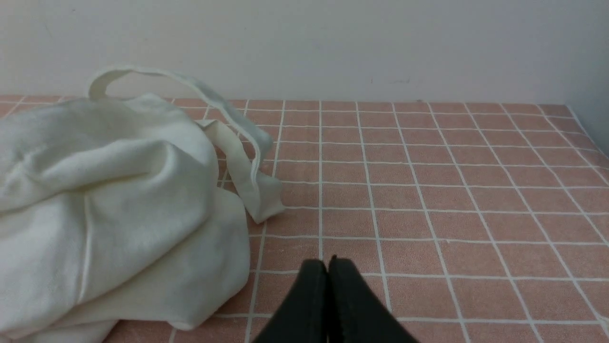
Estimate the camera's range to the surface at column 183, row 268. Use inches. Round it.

Around 11 inches

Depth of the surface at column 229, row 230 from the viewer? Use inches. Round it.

Around 12 inches

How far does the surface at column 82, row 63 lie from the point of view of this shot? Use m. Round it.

Around 0.52 metres

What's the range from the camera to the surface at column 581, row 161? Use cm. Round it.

Around 49 centimetres

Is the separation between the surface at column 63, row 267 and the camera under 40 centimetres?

Yes

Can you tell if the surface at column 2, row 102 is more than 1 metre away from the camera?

No

